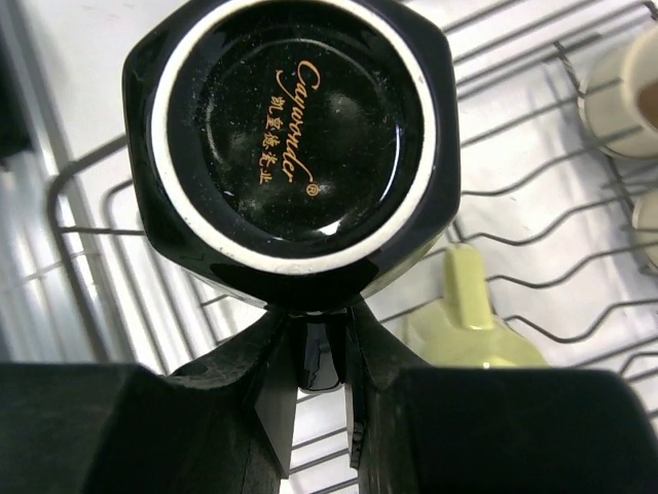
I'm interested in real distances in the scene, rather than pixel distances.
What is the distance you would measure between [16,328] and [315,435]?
10.52 inches

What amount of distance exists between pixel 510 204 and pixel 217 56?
0.266m

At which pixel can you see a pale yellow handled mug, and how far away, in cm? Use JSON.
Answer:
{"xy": [468, 329], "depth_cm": 19.0}

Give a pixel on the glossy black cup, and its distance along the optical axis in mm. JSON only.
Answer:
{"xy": [293, 135], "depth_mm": 73}

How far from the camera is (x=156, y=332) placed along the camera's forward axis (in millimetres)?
325

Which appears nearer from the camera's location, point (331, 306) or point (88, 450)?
point (88, 450)

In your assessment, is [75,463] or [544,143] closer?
[75,463]

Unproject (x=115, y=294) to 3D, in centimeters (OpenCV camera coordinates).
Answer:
(-18.3, 4.1, 32.9)

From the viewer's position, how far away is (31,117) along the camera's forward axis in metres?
0.335

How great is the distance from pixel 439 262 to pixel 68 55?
34.7cm

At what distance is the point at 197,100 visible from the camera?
7.0 centimetres

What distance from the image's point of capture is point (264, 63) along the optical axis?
71 millimetres

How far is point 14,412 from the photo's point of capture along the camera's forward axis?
0.103 ft

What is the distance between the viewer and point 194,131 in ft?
0.230

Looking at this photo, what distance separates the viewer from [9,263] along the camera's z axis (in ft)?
1.111

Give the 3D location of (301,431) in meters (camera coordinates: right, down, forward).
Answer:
(-0.028, 0.143, 0.308)

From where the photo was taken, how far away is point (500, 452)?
0.097 ft

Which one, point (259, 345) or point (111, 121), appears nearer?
point (259, 345)

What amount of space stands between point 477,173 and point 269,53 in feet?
0.826
